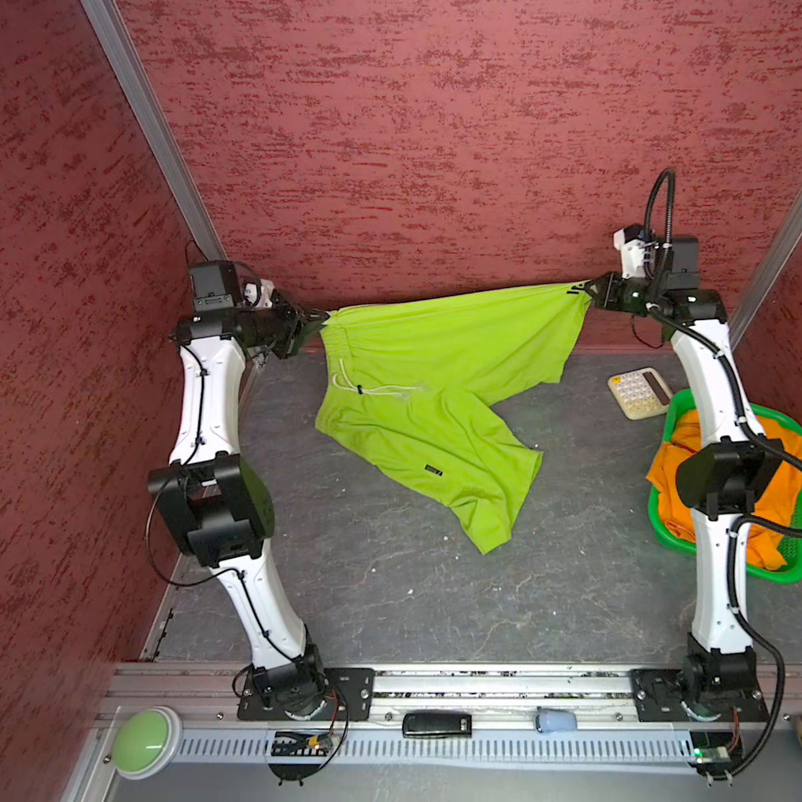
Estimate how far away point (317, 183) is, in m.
0.941
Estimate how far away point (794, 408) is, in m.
1.014
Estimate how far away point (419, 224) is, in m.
1.005
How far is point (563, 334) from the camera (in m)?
1.019
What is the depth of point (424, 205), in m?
0.973
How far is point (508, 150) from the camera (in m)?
0.886
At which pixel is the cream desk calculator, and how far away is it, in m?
(641, 393), 1.139 m
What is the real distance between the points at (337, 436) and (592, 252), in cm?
68.3
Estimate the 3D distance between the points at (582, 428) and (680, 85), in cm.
66.6
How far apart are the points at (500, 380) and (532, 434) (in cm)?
15.1
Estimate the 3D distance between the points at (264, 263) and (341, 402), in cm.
36.5
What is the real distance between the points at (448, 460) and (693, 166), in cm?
74.2
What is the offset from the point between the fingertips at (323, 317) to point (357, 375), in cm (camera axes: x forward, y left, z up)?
13.1, -2.9, -9.9
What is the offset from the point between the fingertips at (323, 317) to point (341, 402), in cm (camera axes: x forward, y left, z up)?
16.6, 1.2, -15.4
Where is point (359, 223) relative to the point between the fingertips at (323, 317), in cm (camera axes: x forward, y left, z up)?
13.1, -3.5, 21.5
